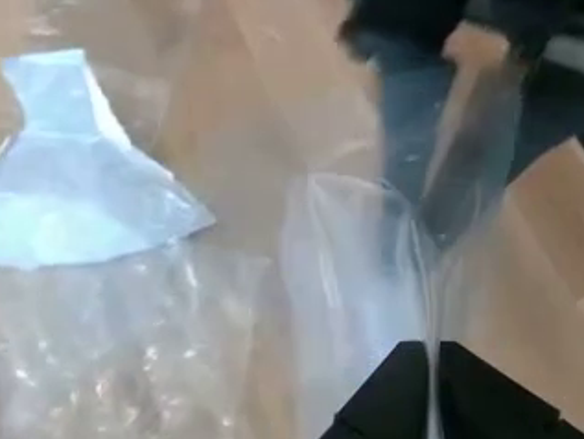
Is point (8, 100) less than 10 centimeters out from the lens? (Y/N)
N.
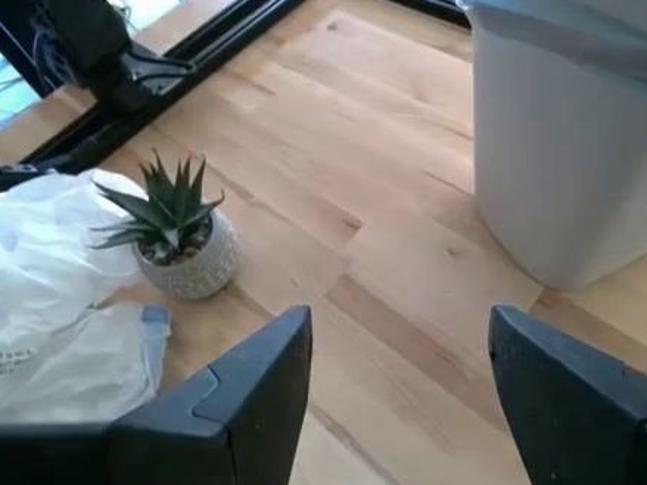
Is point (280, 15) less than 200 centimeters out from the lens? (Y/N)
Y.
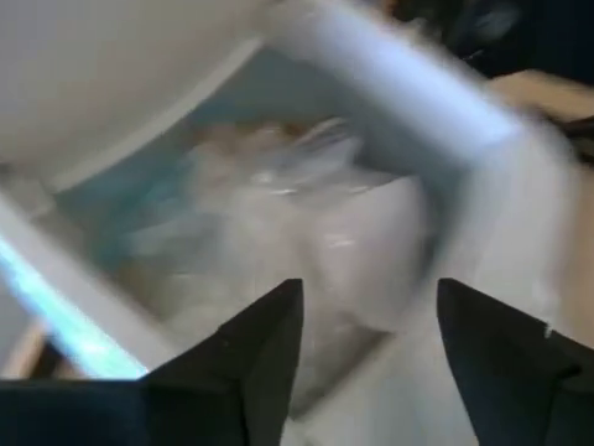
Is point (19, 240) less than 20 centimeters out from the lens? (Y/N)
Y.
